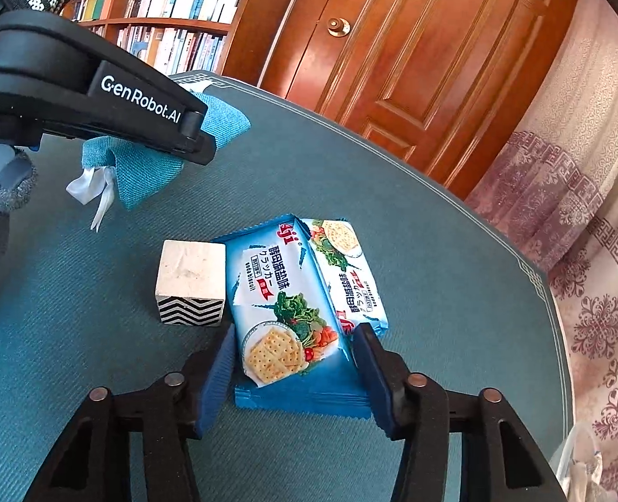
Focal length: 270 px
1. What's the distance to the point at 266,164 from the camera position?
Somewhere near 23.8 centimetres.
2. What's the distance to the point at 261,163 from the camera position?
Somewhere near 23.7 centimetres.
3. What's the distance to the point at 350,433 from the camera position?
Somewhere near 11.0 centimetres.
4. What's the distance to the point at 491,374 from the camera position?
Somewhere near 16.8 centimetres.
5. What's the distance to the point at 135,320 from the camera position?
Somewhere near 10.9 centimetres.
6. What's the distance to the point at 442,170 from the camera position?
Somewhere near 80.0 centimetres.
